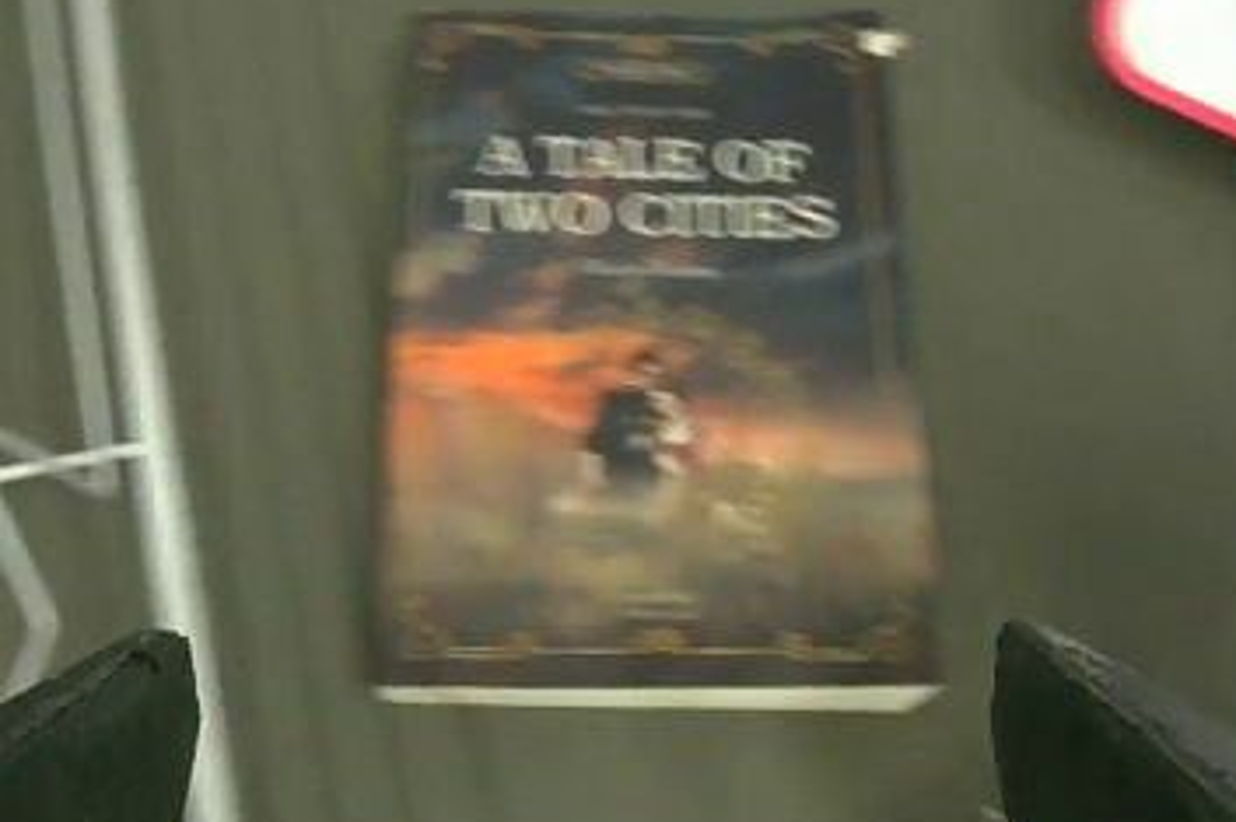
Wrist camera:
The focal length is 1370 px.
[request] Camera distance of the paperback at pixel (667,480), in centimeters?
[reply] 37.1 cm
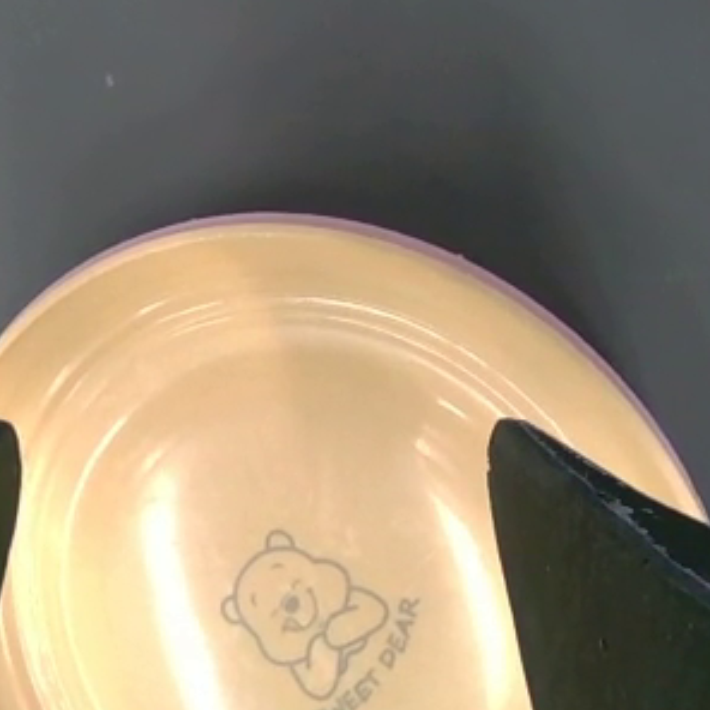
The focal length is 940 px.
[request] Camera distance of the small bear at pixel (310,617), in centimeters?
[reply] 23.4 cm
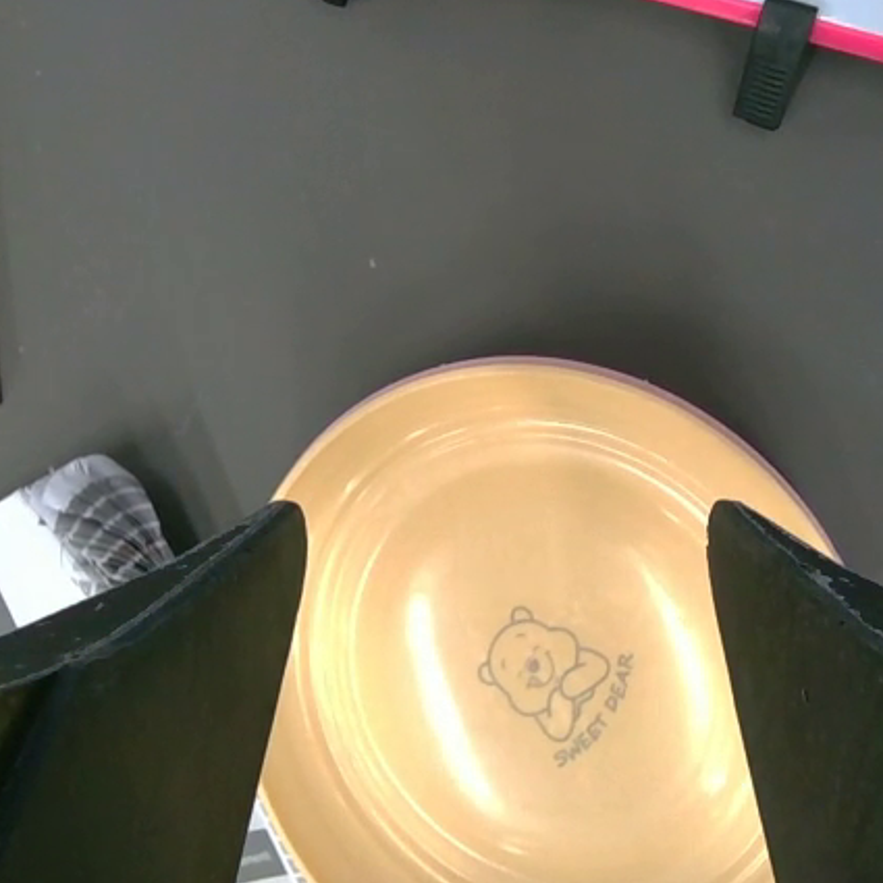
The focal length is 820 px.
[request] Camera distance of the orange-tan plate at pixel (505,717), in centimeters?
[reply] 26.1 cm
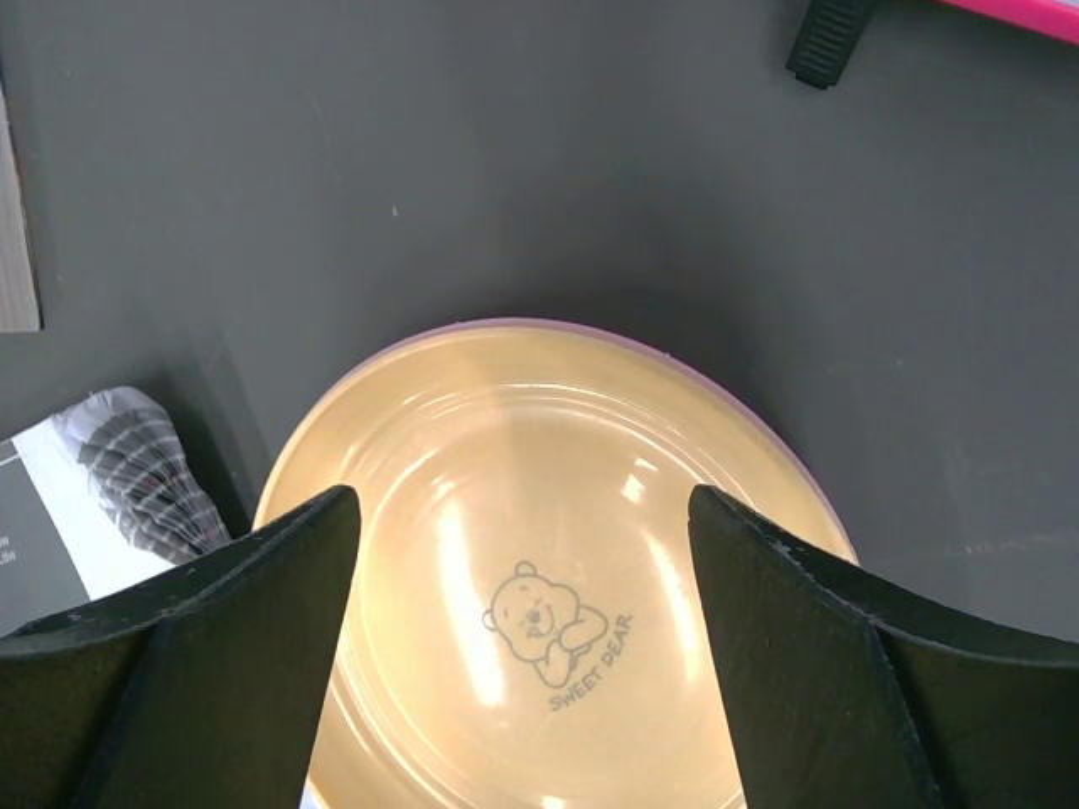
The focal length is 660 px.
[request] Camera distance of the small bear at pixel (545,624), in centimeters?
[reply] 21.5 cm
